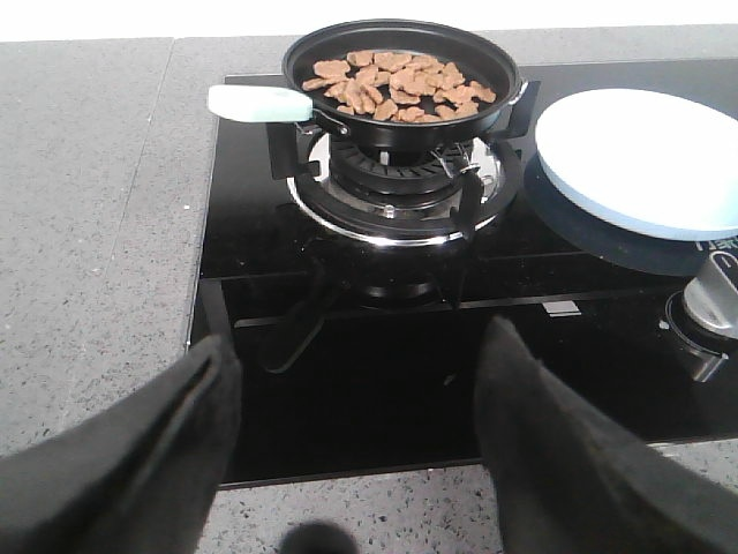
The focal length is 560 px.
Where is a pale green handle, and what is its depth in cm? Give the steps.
Position in the image: (239, 103)
Edges: (207, 102), (311, 106)
Size in pixels = sqrt((311 - 207)^2 + (106 - 102)^2) = 104 px
Physical size: about 5.9 cm
Depth = focal length * physical size / size in pixels = 560 * 5.9 / 104 = 31.8 cm
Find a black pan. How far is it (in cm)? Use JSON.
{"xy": [482, 62], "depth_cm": 43.3}
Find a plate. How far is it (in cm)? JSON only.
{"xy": [644, 158], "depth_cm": 47.4}
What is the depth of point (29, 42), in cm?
62.1
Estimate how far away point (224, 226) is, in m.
0.408
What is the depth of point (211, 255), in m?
0.387
